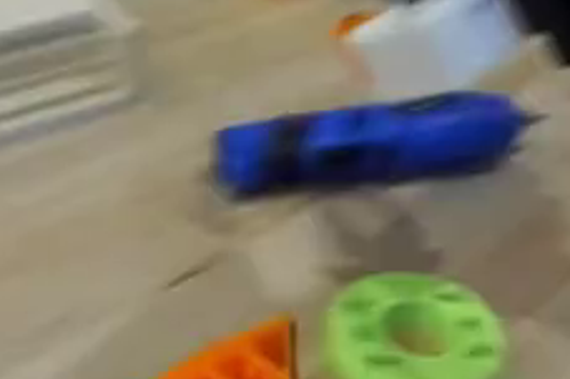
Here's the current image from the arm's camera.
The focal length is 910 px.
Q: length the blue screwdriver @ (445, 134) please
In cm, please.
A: about 20.0 centimeters
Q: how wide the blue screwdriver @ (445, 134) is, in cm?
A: about 4.5 centimeters
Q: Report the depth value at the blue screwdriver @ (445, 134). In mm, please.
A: about 554 millimeters
